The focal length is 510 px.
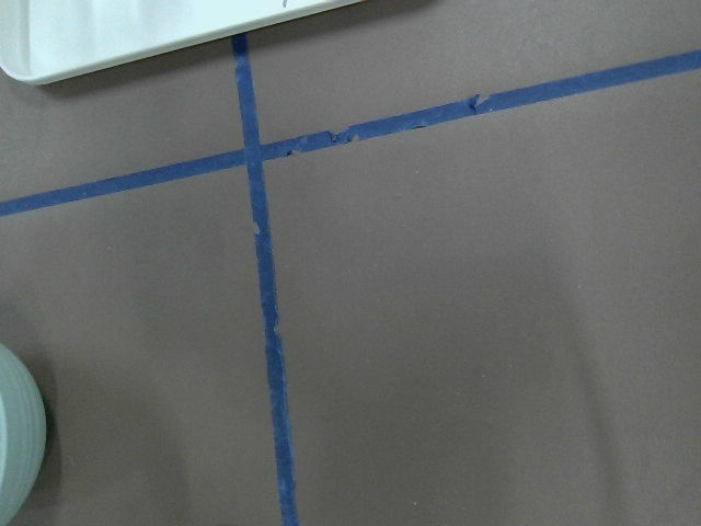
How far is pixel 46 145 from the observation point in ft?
1.09

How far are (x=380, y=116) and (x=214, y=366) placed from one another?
171 mm

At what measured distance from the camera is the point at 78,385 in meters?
0.30

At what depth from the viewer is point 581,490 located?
245 millimetres

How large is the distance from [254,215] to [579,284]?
0.594ft

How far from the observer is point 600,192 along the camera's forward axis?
0.26 m

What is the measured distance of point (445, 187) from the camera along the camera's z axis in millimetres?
277

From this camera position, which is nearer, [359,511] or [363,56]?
[359,511]

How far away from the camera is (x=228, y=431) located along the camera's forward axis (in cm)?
28.2

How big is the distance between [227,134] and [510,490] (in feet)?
0.82

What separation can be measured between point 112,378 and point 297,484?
0.13 meters

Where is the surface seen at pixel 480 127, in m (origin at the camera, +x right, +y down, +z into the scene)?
(0.070, -0.073, 0.277)

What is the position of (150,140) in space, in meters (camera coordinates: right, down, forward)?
(-0.126, -0.075, 0.316)

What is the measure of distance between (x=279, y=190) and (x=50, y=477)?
21.7cm

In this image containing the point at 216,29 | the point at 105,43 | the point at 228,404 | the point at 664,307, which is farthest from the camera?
the point at 105,43

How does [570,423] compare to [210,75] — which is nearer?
[570,423]

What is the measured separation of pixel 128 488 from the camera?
288mm

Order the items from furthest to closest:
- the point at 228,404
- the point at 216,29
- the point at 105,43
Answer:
the point at 105,43 > the point at 216,29 > the point at 228,404

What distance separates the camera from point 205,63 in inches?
12.45

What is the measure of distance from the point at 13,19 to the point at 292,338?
29.4 centimetres

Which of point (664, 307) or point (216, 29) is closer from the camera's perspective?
point (664, 307)

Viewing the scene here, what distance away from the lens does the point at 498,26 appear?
0.929 ft

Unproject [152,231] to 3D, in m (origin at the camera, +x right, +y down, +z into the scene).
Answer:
(-0.121, -0.018, 0.308)
